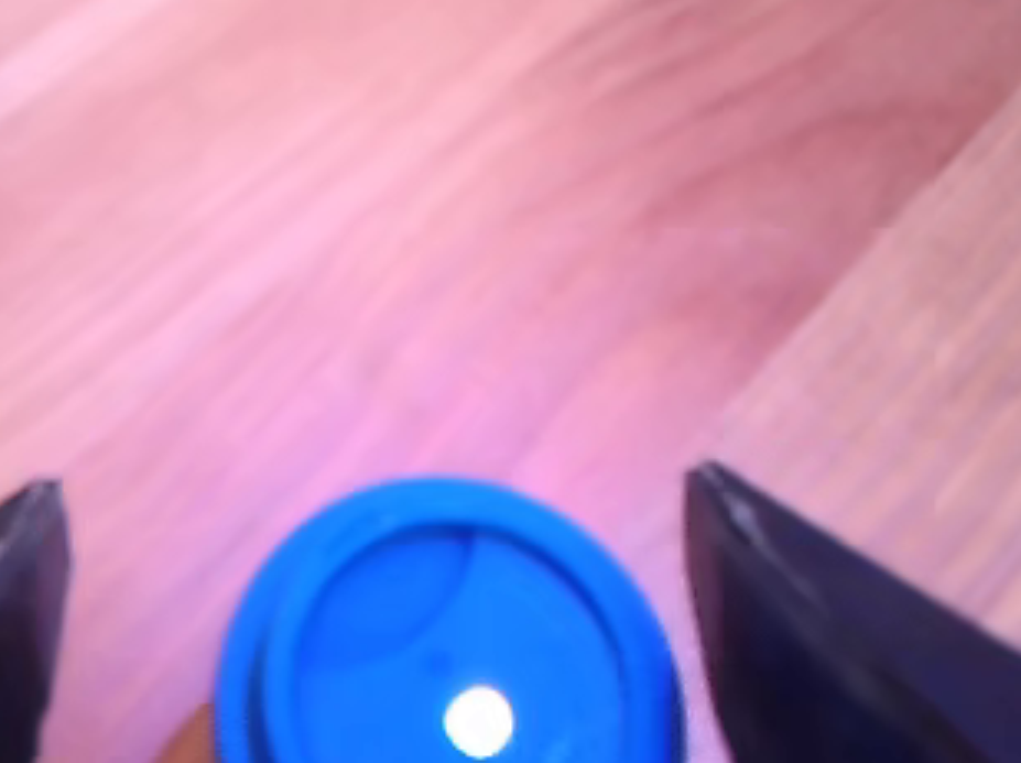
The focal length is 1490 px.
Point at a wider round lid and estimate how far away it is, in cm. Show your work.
Pixel: (451, 701)
Edge pixels: (216, 720), (679, 720)
Size in the image = 679 - 216 = 463 px
Real size ≈ 3.6 cm
Depth = focal length × real size / size in the image = 1490 × 3.6 / 463 = 11.6 cm
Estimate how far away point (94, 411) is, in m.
0.165
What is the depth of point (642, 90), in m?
0.194
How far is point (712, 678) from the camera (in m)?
0.118
